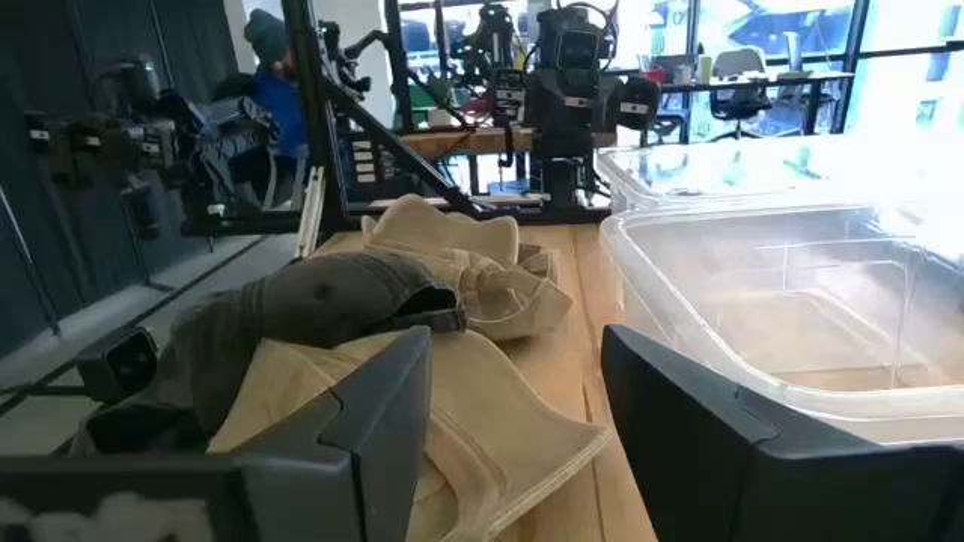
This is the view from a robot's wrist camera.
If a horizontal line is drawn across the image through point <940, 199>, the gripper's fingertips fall below it.
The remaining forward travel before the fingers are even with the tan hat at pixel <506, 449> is 6.4 inches.
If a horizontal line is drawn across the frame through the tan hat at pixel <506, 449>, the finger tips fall above it.
